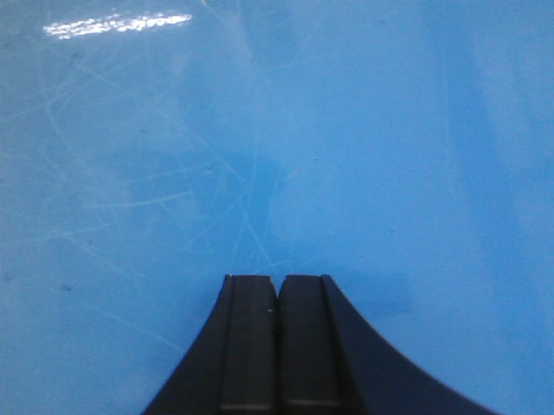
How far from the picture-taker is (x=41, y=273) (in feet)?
0.453

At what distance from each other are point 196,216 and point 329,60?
0.227ft

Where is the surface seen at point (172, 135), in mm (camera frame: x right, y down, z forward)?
(-34, -19, 142)

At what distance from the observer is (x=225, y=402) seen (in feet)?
0.231

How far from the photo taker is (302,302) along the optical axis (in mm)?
102

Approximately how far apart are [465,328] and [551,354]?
0.103 ft

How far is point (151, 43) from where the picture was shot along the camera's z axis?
143 mm

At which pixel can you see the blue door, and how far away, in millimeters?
(260, 156), 143 millimeters

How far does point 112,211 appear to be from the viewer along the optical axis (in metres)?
0.140

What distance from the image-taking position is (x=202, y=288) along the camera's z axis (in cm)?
14.0

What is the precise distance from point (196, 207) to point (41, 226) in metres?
0.049

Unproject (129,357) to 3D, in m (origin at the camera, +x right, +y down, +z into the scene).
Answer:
(-0.047, 0.053, 0.139)

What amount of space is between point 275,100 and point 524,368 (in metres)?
0.124

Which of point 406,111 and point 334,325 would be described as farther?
point 406,111

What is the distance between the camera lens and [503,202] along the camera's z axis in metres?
0.148

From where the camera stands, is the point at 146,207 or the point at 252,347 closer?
the point at 252,347

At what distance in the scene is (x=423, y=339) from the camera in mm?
145

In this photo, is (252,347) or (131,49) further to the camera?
(131,49)
